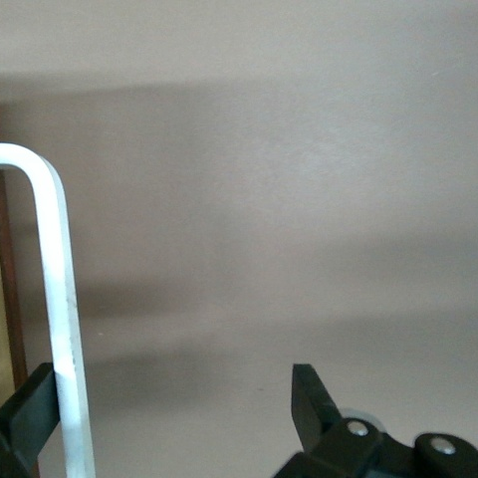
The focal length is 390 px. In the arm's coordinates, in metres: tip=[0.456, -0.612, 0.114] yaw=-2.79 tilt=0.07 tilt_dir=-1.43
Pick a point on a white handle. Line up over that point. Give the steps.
White handle: pixel (66, 308)
Where the gripper would land: (187, 325)
Offset right in the picture: about -0.037 m
Offset up in the picture: about 0.041 m
Picture right, in the arm's axes = (cos(yaw), sin(yaw)) = (cos(-2.79), sin(-2.79)) = (-0.939, -0.344)
Picture up, in the arm's axes = (-sin(yaw), cos(yaw)) = (0.344, -0.939)
Move = offset right * picture right + offset up * picture up = -0.037 * (-0.939, -0.344) + 0.041 * (0.344, -0.939) = (0.049, -0.026) m
Goal = tip + move = (0.456, -0.612) + (0.049, -0.026) = (0.505, -0.638) m
Distance to move = sqrt(0.049^2 + (-0.026)^2) = 0.055 m
Lined up before the move (within 0.02 m)? 0.055 >= 0.02, so no
